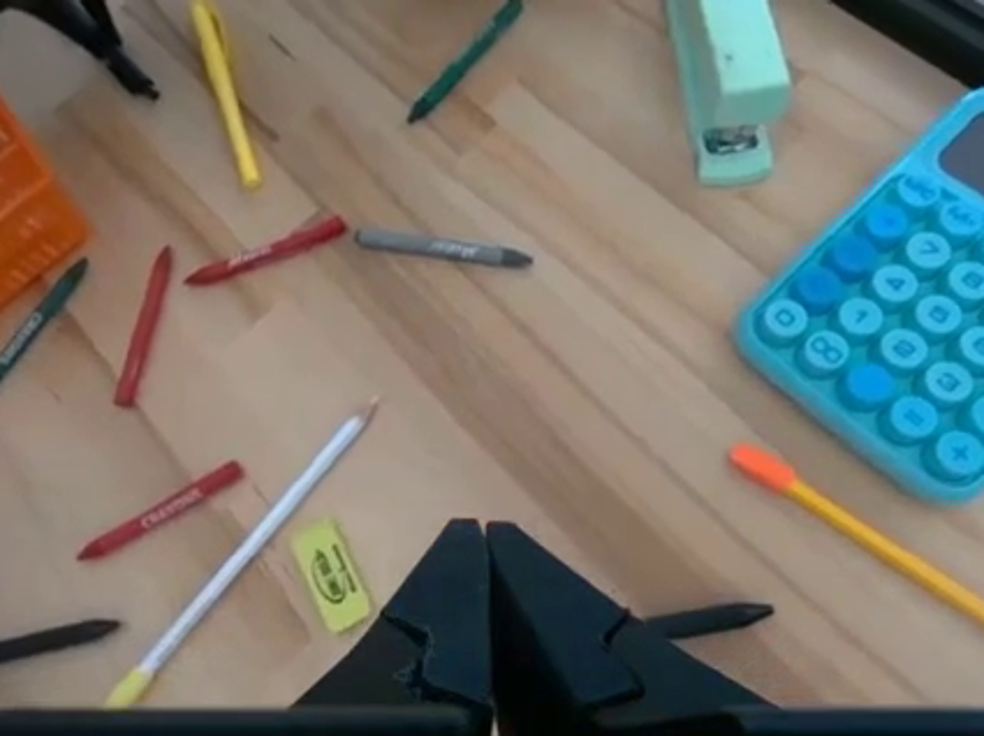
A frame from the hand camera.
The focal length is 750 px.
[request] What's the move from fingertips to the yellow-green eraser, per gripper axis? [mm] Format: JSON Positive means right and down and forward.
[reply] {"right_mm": -49, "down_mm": 119, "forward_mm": 189}
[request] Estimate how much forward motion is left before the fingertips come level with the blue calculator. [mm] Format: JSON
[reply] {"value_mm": 188}
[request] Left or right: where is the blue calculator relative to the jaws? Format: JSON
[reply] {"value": "right"}
